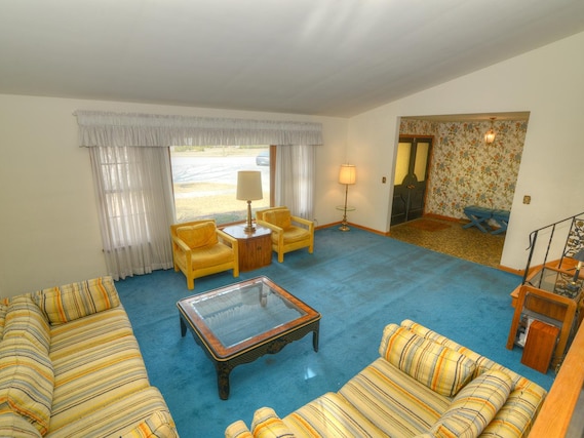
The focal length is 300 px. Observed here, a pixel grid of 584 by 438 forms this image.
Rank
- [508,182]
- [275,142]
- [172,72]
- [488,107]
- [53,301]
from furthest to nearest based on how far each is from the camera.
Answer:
[508,182] > [275,142] > [488,107] > [172,72] > [53,301]

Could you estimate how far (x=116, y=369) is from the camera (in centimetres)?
194

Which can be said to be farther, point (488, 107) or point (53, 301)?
point (488, 107)

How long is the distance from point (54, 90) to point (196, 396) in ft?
10.5

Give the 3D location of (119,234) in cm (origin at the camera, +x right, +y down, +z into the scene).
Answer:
(-226, 20, 394)

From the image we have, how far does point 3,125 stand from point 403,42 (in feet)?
13.4

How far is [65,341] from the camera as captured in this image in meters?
2.20

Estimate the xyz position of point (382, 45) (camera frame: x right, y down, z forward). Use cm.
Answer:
(88, -168, 292)

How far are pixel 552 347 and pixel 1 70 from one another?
4959 millimetres

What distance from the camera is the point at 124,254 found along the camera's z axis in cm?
402

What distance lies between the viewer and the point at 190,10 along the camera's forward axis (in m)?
2.00

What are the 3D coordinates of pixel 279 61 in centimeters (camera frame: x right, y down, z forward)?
(-12, -155, 295)

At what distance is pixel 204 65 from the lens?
2823 millimetres

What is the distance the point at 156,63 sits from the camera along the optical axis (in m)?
2.65

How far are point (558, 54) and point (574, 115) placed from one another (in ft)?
2.41

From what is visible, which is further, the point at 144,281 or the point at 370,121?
the point at 370,121

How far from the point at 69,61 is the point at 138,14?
0.92 meters

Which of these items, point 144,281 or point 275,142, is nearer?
point 144,281

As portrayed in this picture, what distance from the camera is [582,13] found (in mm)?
2872

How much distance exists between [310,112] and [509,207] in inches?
180

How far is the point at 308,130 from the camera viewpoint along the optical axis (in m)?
5.42

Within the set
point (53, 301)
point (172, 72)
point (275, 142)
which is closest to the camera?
point (53, 301)

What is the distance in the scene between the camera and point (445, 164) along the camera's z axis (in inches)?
275
